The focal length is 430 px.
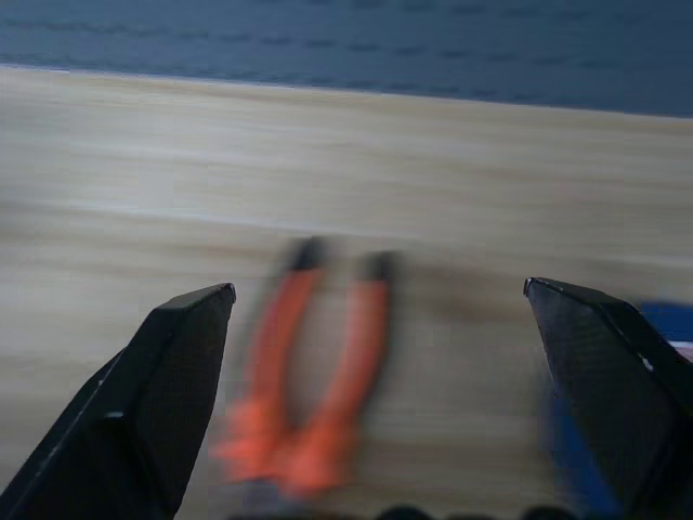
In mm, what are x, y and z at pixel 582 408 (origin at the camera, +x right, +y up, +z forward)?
(45, -28, 79)

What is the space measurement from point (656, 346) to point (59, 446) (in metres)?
0.090

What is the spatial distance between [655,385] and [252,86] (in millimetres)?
243

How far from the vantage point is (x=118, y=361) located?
6.8 centimetres

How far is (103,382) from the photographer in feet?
0.211

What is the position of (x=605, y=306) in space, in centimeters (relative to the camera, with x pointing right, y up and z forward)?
(4.9, -0.8, 7.8)

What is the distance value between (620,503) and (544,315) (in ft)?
0.127

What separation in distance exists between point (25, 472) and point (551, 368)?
0.096 m

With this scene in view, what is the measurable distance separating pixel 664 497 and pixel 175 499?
3.07 inches

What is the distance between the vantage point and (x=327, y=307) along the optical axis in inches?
7.07

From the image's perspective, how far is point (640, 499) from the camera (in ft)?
0.220

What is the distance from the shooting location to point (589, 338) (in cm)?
7.8

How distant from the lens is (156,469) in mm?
65

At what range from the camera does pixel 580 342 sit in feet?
0.265

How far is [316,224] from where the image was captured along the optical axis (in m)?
0.206

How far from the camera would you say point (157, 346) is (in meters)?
0.070

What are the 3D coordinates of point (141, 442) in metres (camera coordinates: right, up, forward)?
(-0.029, -0.027, 0.062)

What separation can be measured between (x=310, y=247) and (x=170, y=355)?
13.0 centimetres
